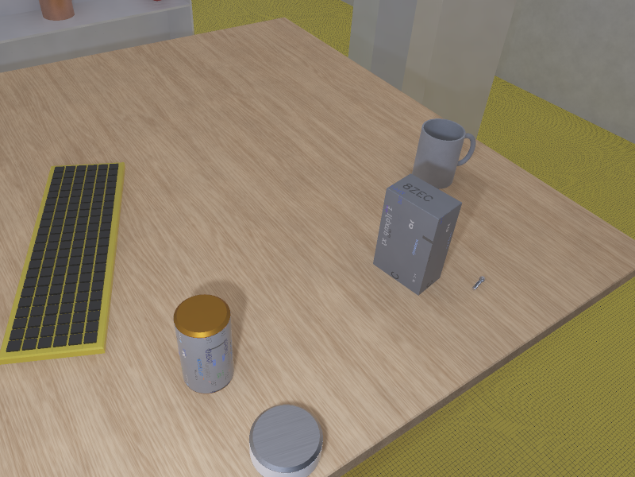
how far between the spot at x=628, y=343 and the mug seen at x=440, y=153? 138.6 cm
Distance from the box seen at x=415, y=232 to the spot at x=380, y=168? 33.5 cm
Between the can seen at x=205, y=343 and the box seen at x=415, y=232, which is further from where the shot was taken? the box
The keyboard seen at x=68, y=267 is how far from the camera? 84.1 cm
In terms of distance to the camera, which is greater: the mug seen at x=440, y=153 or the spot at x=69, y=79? the spot at x=69, y=79
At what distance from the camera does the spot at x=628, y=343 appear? 197.0 cm
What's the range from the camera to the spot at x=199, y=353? 65.5 cm
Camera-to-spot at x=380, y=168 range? 111.5 cm
